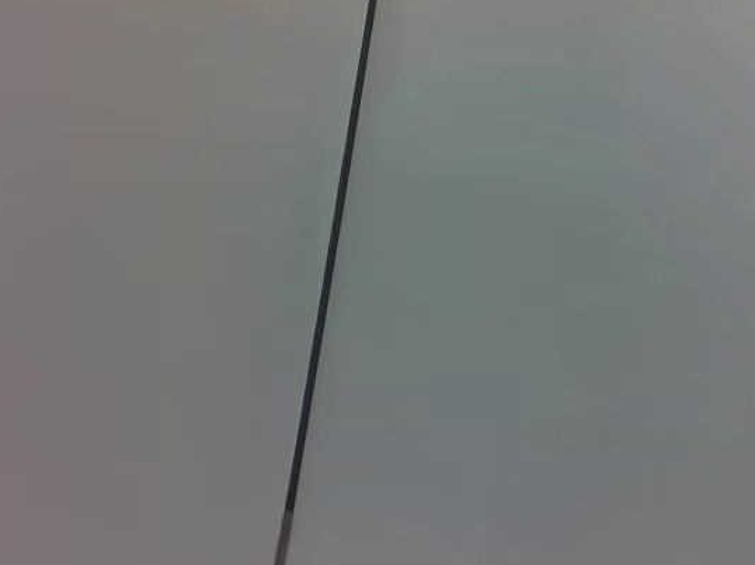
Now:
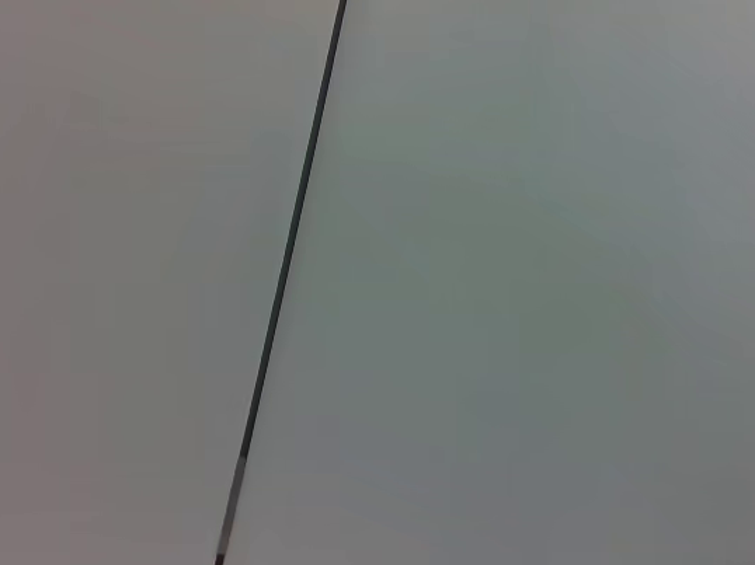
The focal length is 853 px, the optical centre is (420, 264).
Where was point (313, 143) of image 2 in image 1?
[346, 153]
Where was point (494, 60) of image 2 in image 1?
[541, 48]
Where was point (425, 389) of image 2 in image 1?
[488, 419]
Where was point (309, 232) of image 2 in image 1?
[347, 251]
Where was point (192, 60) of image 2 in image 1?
[210, 73]
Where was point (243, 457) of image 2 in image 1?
[288, 508]
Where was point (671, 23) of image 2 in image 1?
out of view
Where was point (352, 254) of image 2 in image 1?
[397, 272]
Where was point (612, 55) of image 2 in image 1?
[674, 31]
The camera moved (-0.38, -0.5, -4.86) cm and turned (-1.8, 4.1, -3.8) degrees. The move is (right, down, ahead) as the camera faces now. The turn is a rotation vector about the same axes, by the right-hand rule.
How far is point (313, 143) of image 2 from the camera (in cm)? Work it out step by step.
Same point in image 1: (346, 153)
Lens distortion: small
With the camera's turn undone = (346, 153) rotated by (1.8, -4.1, 3.8) degrees = (292, 118)
Parallax in y = 118 - 143 = -25 px
Pixels from centre = 118 - 264 = -146 px
Depth = (focal length * move down - pixels from centre * move ahead) / parallax = (853 * (-0.5) - (-146) * (-4.86)) / (-25) = (-426.5 - 709.56) / (-25) = -1136.06 / (-25) = 45.4 cm
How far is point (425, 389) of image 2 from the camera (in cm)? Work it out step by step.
Same point in image 1: (488, 419)
Lens distortion: small
With the camera's turn undone = (488, 419) rotated by (1.8, -4.1, 3.8) degrees = (417, 393)
Parallax in x = 417 - 425 = -8 px, too small to triangulate
Estimated depth ~ 44.5 cm
